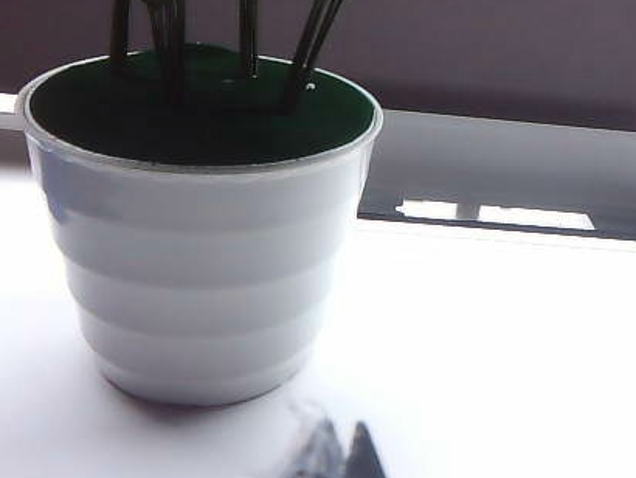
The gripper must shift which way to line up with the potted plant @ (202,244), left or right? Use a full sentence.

Relative to the end effector, the potted plant @ (202,244) falls on the left.

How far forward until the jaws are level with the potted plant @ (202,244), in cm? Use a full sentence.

The axial distance from the jaws to the potted plant @ (202,244) is 16.6 cm.

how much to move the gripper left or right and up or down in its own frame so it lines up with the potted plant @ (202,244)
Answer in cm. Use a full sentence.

Aligning the claw with the potted plant @ (202,244) in the gripper frame takes 7.5 cm left and 8.4 cm down.

